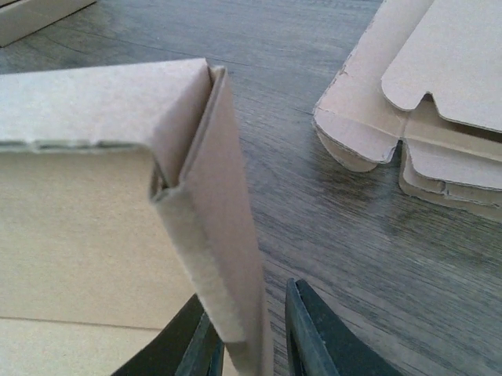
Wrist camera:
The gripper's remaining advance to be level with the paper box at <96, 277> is 2.4cm.
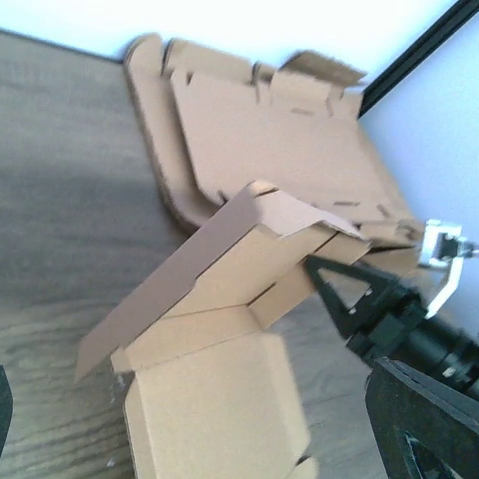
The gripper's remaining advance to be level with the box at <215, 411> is 13.2cm.
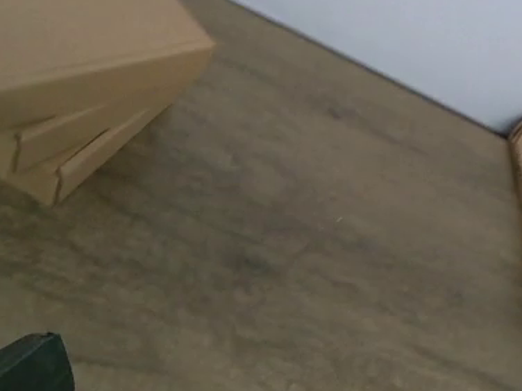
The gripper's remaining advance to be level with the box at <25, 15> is 20.7cm.
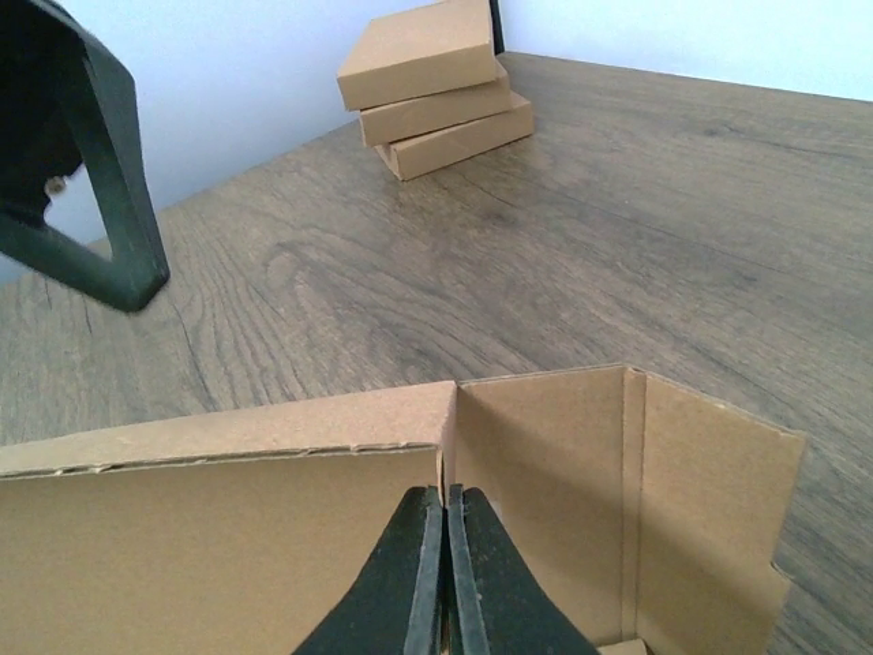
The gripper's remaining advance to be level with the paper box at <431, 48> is 42.7cm.
